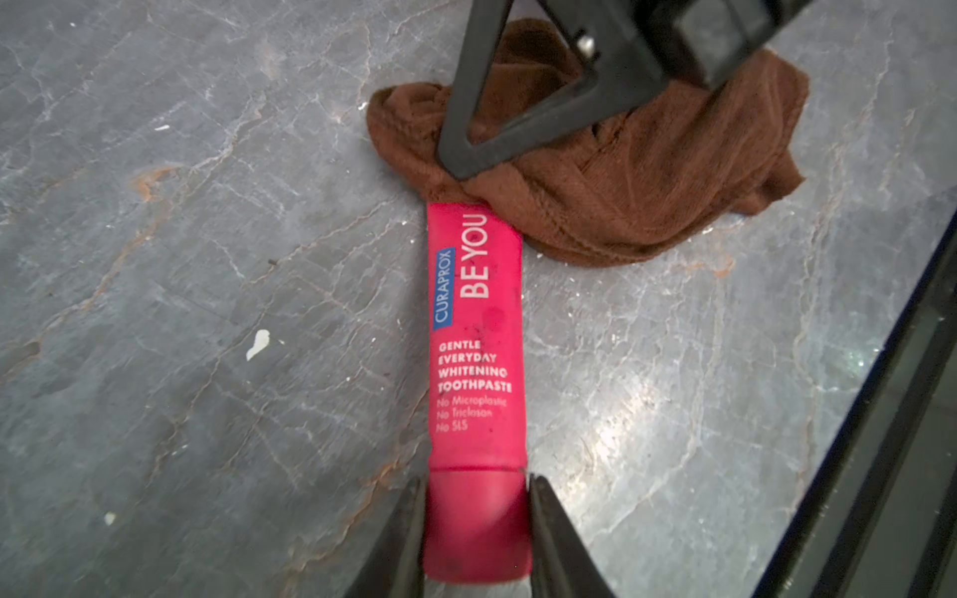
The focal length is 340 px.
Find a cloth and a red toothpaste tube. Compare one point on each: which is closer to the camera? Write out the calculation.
Cloth: pixel (621, 197), depth: about 13.9 cm
Red toothpaste tube: pixel (476, 336), depth: about 10.2 cm
Compare the depths: 10.2 < 13.9
Closer to the camera: red toothpaste tube
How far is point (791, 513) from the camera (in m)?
0.13
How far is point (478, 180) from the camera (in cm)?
13.5
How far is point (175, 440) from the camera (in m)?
0.12
